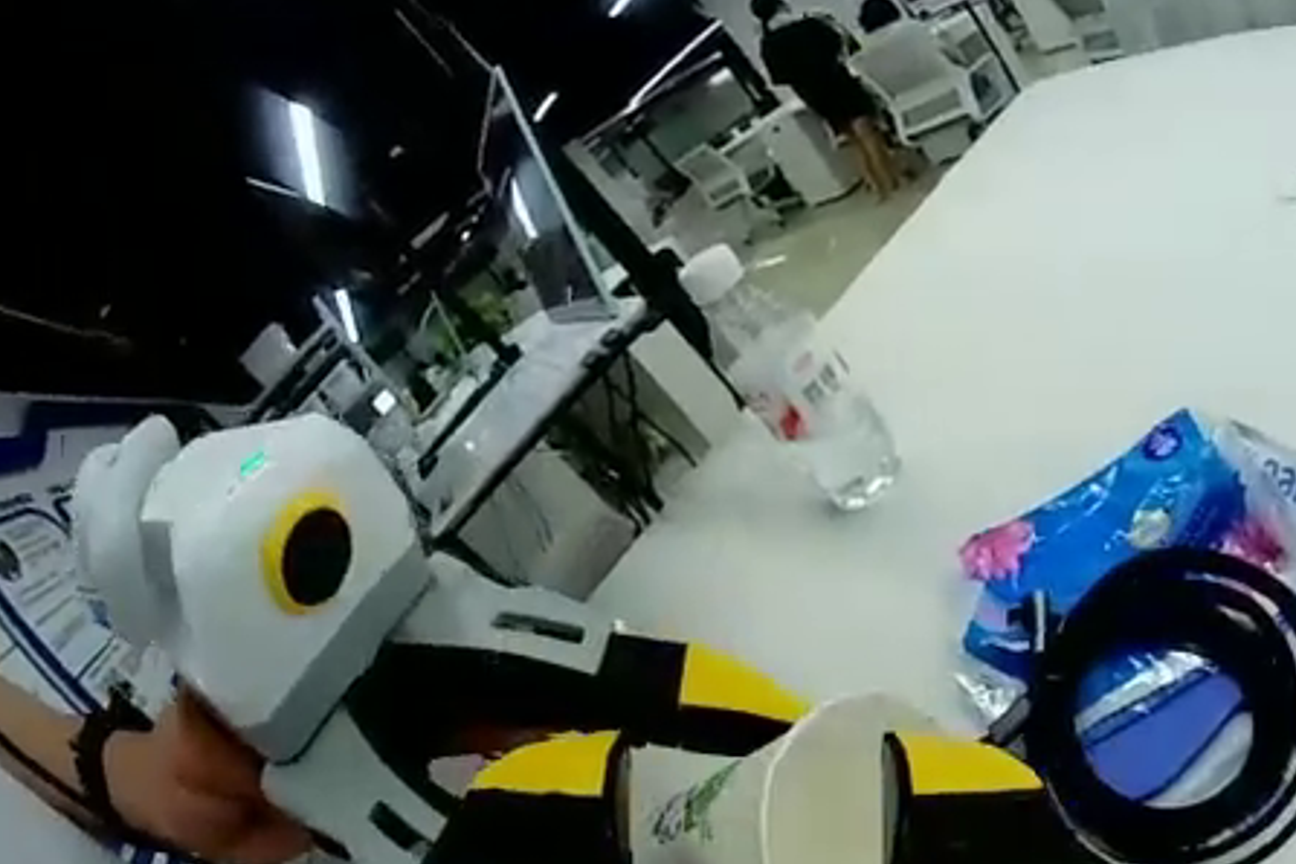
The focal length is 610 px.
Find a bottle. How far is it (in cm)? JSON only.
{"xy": [798, 387], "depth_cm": 32.2}
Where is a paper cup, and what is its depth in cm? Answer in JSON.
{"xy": [758, 845], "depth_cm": 9.4}
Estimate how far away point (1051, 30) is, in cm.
365.1
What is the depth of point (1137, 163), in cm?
44.9
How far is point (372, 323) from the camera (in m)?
3.954
